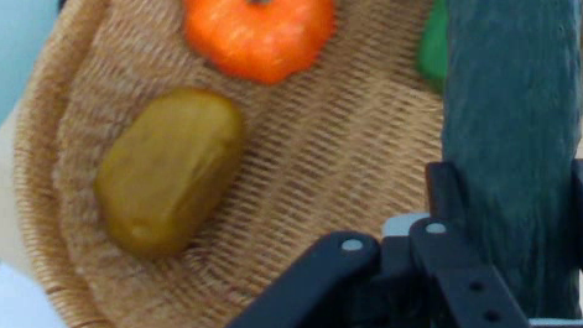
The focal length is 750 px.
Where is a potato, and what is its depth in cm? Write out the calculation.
Pixel: (166, 172)
Endpoints: (114, 240), (225, 98)
Apparent span = √((225 - 114)² + (240 - 98)²) = 180 px
Actual span ≈ 9.1 cm
Distance = focal length · actual span / apparent span = 750 · 9.1 / 180 = 37.9 cm
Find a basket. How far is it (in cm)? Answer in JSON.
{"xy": [116, 20], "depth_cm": 40.8}
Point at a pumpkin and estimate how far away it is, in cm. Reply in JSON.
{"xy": [259, 5], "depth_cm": 38.7}
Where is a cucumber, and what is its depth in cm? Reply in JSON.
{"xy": [510, 69], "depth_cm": 16.6}
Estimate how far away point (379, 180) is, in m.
0.423
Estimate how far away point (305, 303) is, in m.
0.115
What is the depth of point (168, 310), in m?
0.400
